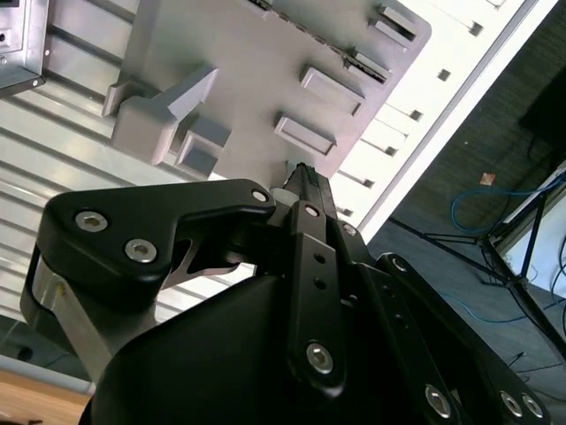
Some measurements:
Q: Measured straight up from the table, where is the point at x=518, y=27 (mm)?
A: around 0 mm
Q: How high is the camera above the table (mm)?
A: around 323 mm
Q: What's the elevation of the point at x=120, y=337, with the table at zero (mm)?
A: around 279 mm
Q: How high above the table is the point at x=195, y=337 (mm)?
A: around 281 mm
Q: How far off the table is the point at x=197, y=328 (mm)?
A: around 279 mm
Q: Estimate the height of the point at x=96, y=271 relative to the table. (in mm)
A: around 271 mm
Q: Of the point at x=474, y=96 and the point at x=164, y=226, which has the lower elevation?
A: the point at x=474, y=96
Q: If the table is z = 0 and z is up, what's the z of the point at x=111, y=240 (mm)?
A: around 265 mm
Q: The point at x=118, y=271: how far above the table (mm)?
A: around 272 mm
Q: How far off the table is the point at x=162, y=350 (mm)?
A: around 286 mm
